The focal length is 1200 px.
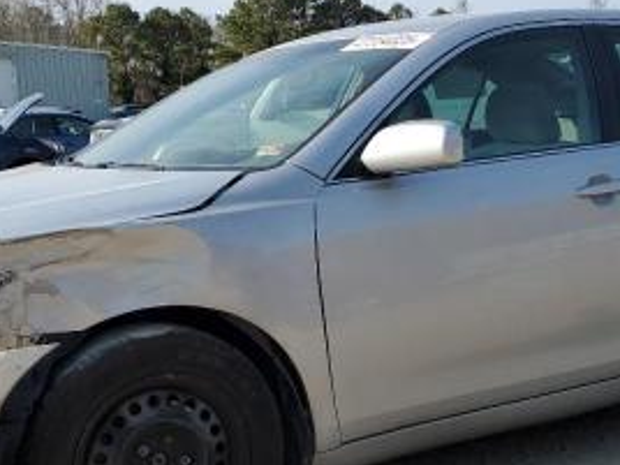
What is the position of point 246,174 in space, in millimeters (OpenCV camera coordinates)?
(-195, -176, 3713)

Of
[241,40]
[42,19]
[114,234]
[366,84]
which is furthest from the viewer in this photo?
[42,19]

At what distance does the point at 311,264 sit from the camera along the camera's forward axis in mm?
3573

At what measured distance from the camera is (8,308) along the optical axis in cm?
319

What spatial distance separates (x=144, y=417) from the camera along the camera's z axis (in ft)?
10.9

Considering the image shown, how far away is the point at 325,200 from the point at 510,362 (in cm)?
87

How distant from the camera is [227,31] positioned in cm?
5597

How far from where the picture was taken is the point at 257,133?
160 inches

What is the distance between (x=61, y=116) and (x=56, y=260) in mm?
21848

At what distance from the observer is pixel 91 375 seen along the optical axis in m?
3.22

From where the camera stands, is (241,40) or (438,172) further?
(241,40)

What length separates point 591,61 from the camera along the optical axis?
4469mm

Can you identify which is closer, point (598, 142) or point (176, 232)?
point (176, 232)

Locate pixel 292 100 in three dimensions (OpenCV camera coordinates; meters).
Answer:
(-0.06, -0.45, 4.20)

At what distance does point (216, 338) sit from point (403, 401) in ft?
2.24

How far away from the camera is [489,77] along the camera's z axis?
4.21 metres

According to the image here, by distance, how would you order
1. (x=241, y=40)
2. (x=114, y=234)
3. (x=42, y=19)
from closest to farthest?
(x=114, y=234)
(x=241, y=40)
(x=42, y=19)

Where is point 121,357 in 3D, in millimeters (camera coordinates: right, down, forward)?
(-511, 339, 3260)

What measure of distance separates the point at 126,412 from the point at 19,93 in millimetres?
48667

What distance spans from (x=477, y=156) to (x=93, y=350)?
1.50m

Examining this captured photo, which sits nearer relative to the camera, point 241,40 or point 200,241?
point 200,241

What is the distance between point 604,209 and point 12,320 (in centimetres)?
210

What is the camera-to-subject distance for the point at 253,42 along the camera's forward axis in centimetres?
5447
